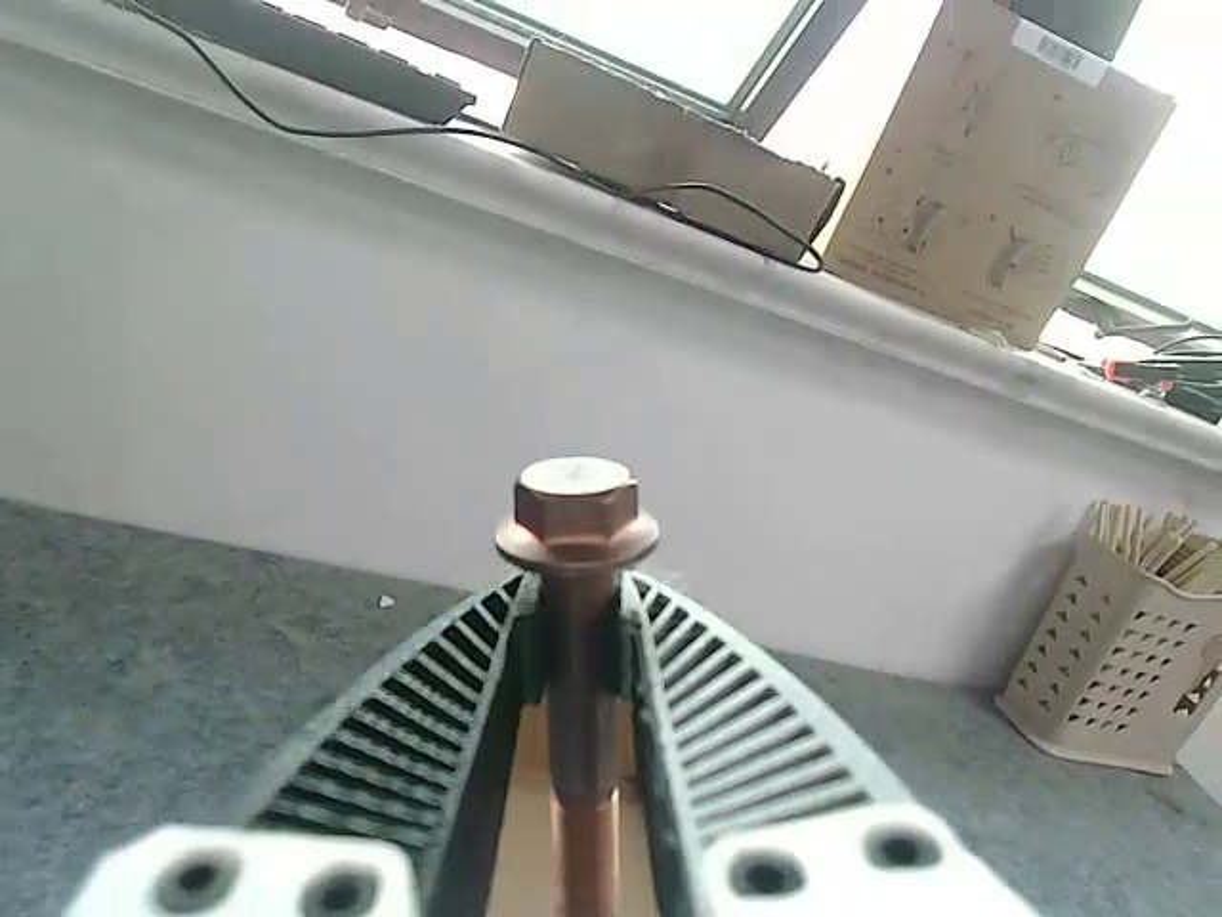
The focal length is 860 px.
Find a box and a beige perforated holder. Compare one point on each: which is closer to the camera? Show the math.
Box: pixel (1016, 142), depth ≈ 51.9 cm
Beige perforated holder: pixel (1117, 673), depth ≈ 60.5 cm
Compare the depths: 51.9 < 60.5
Closer: box
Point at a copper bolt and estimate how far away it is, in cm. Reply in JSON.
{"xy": [579, 526], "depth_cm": 11.5}
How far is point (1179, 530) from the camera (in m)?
0.61
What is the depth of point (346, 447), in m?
0.51
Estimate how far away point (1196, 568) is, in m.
0.60
